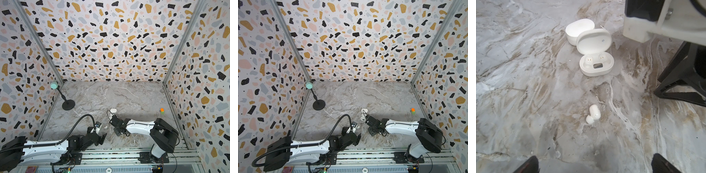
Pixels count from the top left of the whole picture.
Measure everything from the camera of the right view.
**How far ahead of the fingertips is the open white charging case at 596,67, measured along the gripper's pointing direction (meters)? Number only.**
0.130

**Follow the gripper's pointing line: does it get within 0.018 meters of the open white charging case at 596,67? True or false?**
false

